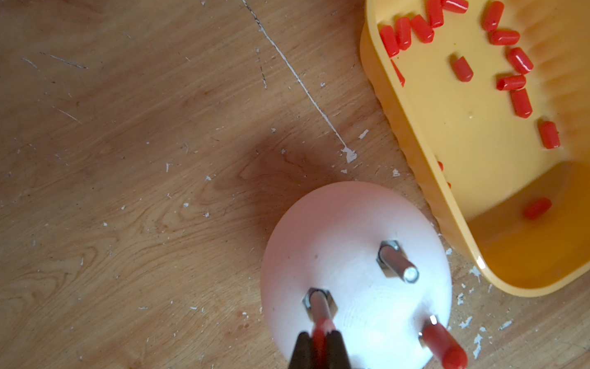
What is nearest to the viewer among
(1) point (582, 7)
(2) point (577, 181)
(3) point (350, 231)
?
(3) point (350, 231)

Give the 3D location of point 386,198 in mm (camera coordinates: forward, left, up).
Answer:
(151, -52, -7)

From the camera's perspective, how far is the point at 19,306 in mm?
233

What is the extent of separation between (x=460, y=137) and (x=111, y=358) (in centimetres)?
34.1

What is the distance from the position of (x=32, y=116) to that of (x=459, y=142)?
0.344 m

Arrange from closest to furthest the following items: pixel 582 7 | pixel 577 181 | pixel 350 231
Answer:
pixel 350 231, pixel 582 7, pixel 577 181

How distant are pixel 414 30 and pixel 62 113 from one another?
0.945ft

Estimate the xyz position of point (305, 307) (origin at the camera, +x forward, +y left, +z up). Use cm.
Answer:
(13.4, -0.6, -5.6)

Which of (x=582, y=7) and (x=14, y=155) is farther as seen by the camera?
(x=14, y=155)

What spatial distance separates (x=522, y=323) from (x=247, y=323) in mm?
260

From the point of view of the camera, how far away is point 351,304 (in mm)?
126

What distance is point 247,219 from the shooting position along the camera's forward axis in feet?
0.772

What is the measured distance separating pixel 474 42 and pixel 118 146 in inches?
12.17

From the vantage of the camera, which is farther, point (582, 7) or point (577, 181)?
point (577, 181)

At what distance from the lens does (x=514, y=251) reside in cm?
22.0

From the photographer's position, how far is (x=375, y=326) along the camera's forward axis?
0.124 meters

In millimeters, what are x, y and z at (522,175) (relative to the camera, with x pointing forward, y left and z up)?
(239, -211, 7)

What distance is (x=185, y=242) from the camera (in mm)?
235

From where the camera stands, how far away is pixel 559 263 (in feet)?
0.620

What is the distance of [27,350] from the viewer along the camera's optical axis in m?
0.234

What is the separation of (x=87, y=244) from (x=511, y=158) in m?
0.367

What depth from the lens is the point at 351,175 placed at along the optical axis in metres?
0.237

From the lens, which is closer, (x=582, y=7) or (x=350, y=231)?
(x=350, y=231)
